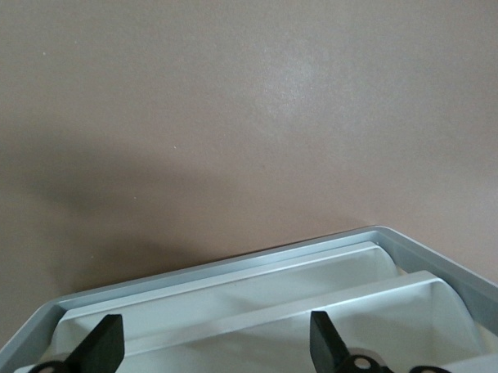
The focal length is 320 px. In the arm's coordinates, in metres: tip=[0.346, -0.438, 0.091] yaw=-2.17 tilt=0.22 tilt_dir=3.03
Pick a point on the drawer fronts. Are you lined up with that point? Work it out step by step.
Drawer fronts: at (244, 328)
Going straight down, the gripper lands at: (213, 242)
Gap right in the image ≈ 0.013 m
Gap up in the image ≈ -0.007 m
Image right, in the arm's axes = (cos(yaw), sin(yaw)) = (cos(-2.17), sin(-2.17)) = (-0.564, -0.826)
Image up, in the arm's axes = (-sin(yaw), cos(yaw)) = (0.826, -0.564)
Move = gap right · image right + gap up · image up = 0.013 · (-0.564, -0.826) + (-0.007) · (0.826, -0.564) = (-0.013, -0.007) m
New position = tip + move = (0.346, -0.438) + (-0.013, -0.007) = (0.333, -0.445) m
Distance to move = √((-0.013)² + (-0.007)²) = 0.015 m
Lined up (within 0.02 m)? 0.015 < 0.02, so yes
